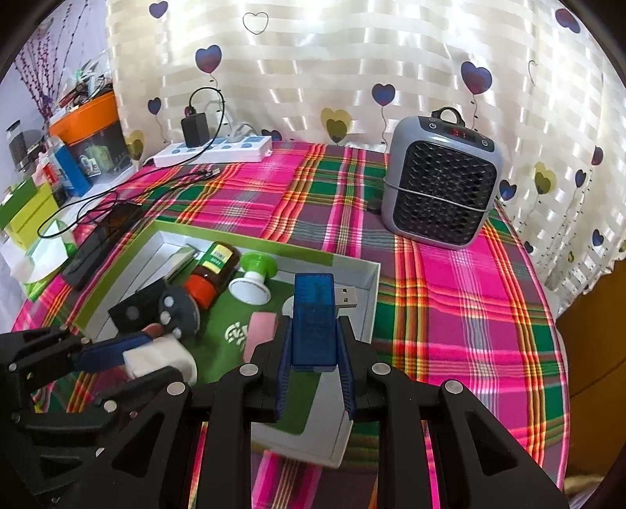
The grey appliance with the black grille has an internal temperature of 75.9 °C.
[request] How far is the blue USB dongle seen at (313, 320) away from the spot at pixel (389, 206)? Write numbers in words.
[reply] sixteen centimetres
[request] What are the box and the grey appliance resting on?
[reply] They are on a table covered with a colourful plaid tablecloth.
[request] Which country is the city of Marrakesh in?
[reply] Marrakesh is in Morocco.
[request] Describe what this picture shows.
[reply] A black gripper holds a blue USB stick above a shallow box of small items, with a small grey appliance, a power strip and cables nearby.
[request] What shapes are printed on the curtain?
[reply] Heart-shaped balloons
[request] What's farther from the viewpoint: the blue USB dongle seen at (313, 320) or the spot at pixel (486, 381)?
[reply] the spot at pixel (486, 381)
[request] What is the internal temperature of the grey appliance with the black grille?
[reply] Its internal temperature is 75.9 °C.
